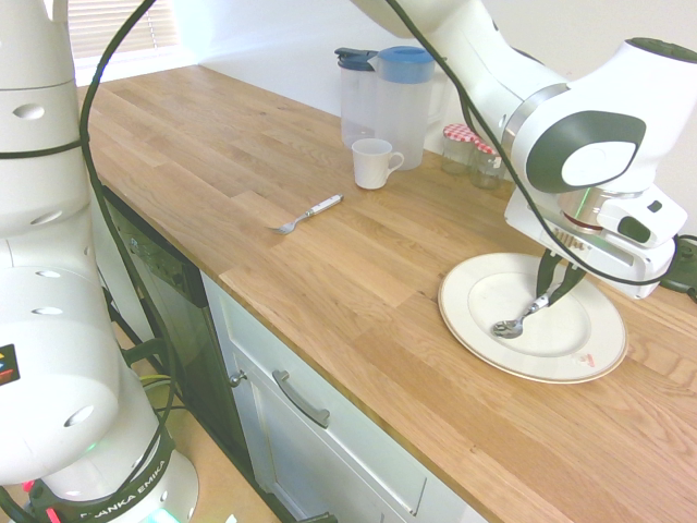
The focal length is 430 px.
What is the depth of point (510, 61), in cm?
43.9
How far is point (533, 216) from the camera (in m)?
0.56
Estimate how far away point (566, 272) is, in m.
0.56
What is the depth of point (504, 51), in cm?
43.4
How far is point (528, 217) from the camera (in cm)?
56.7
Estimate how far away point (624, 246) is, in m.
0.48
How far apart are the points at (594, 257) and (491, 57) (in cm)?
26.5
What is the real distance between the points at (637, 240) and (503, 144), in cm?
17.7
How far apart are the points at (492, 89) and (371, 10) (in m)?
0.20
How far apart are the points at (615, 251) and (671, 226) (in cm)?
6.2
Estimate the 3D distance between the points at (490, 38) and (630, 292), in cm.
32.4
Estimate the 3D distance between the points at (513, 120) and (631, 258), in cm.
21.8
